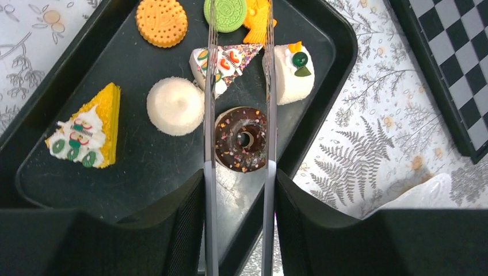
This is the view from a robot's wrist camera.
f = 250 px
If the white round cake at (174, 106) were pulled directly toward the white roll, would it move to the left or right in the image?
right
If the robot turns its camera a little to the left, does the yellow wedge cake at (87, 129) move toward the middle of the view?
yes
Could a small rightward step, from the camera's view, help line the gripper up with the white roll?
yes
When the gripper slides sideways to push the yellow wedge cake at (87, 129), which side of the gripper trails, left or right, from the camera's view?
right
